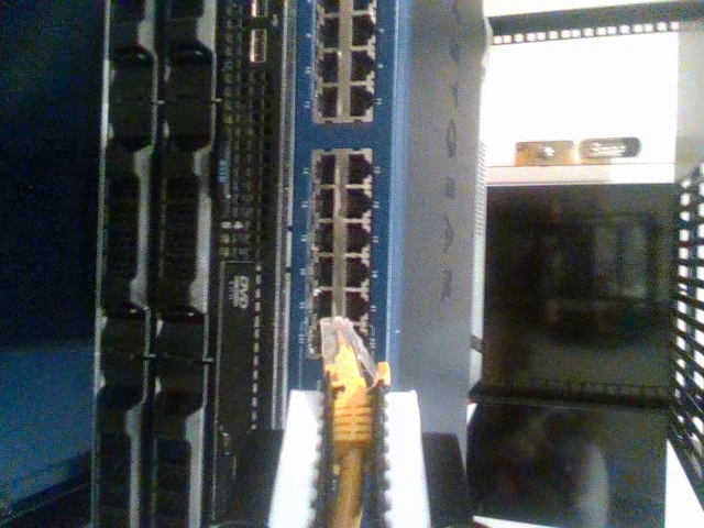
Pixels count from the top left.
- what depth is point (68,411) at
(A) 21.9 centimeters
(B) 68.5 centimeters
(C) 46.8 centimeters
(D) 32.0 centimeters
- (C)
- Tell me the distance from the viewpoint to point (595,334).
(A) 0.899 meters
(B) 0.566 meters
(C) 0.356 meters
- (A)
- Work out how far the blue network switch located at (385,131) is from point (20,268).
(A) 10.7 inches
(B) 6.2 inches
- (A)
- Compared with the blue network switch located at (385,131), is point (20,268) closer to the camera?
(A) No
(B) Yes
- (A)
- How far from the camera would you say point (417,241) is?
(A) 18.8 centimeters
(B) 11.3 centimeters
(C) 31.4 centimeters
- (C)
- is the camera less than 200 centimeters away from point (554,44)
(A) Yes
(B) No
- (A)
